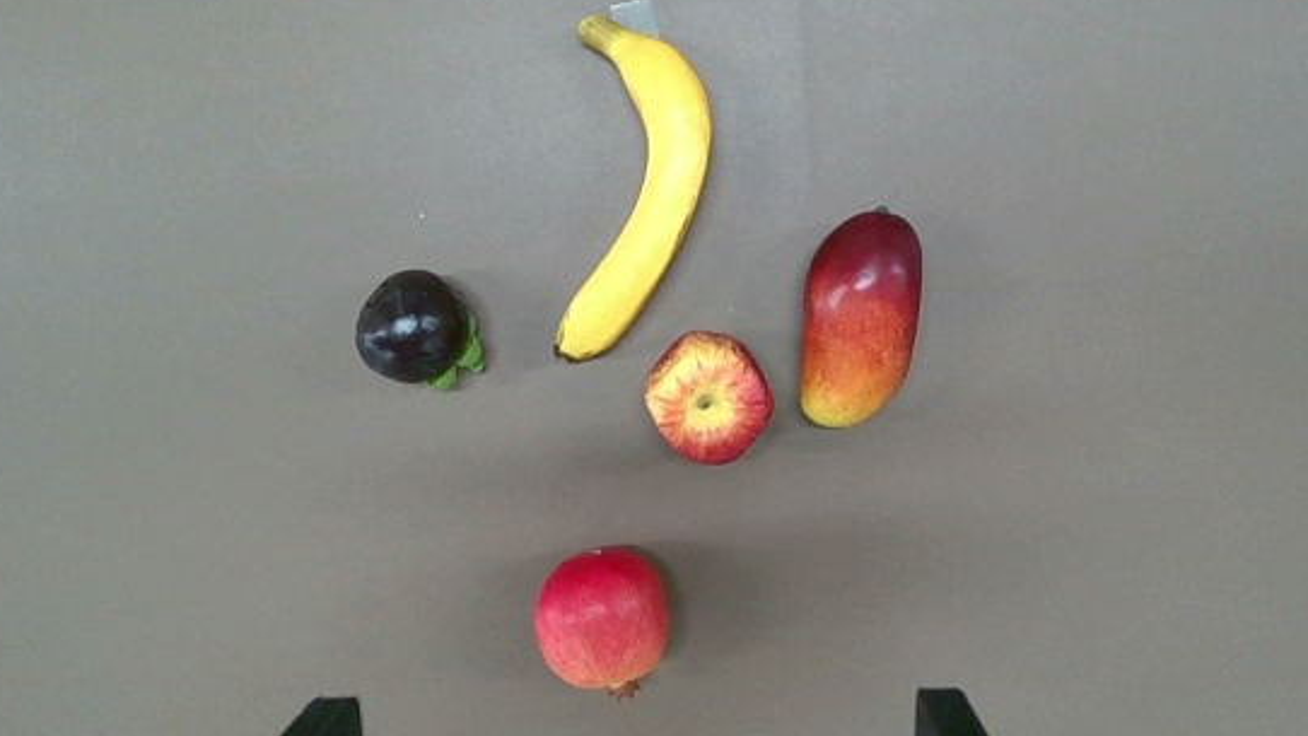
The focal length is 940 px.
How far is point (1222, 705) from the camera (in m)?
0.584
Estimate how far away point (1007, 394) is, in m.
0.555
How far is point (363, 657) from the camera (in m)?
0.583
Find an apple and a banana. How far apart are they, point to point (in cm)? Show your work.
Apple: pixel (705, 387), depth ≈ 49.5 cm
Banana: pixel (667, 95), depth ≈ 50.0 cm
Gap across the image ≈ 15.7 cm
Depth gap = 50.0 − 49.5 = 0.5 cm
Total distance = √(gap across the image² + depth gap²) = √(15.7² + 0.5²) = 15.7 cm
